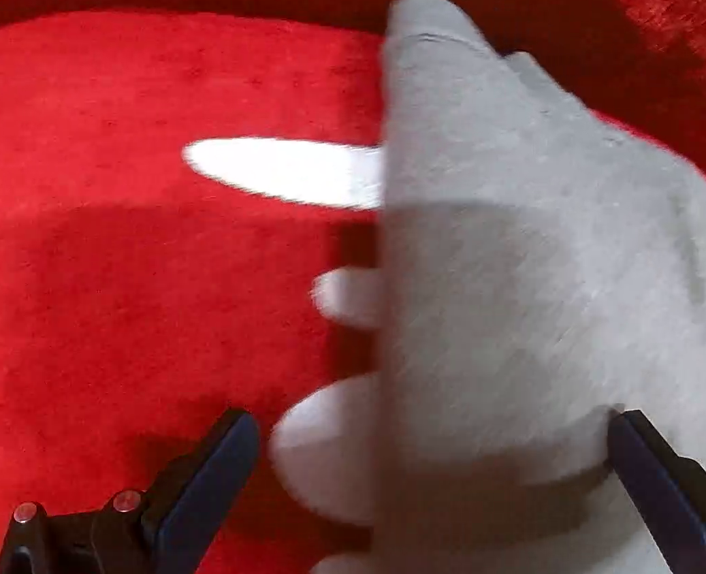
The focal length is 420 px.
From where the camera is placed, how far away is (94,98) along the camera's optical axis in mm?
139

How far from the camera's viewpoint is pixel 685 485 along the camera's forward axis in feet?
0.216

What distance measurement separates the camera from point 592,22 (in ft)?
0.389

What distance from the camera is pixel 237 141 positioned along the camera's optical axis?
15.0 centimetres

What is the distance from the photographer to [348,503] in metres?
0.132

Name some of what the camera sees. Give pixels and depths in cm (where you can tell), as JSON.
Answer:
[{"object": "red sofa seat", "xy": [109, 262], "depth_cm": 13.5}, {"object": "grey folded garment", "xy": [538, 303]}]

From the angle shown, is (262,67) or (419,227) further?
(262,67)

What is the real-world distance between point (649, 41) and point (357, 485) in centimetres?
20.4

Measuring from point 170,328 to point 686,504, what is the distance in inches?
6.14

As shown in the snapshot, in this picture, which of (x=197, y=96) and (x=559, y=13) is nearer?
(x=559, y=13)

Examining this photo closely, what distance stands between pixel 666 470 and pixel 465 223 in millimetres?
85

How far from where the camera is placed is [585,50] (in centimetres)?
13.7

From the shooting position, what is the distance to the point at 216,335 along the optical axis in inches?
5.44

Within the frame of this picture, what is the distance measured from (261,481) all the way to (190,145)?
12.2 cm

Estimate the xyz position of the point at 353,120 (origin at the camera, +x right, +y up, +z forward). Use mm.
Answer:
(-1, 66, 160)

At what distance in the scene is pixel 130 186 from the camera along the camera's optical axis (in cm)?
13.9

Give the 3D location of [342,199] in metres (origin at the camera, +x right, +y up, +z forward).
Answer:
(-0.004, 0.032, 0.155)
